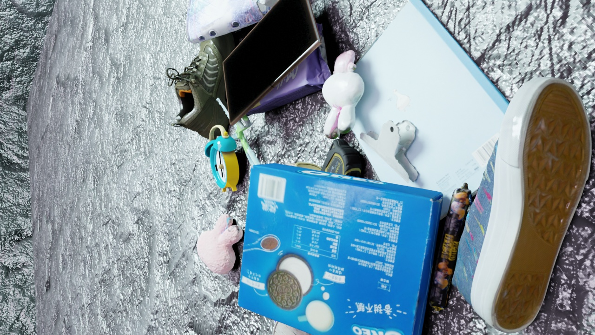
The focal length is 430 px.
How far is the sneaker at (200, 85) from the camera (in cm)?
85.1
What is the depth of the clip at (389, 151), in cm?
53.3
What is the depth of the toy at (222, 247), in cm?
81.4
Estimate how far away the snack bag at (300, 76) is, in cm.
70.2
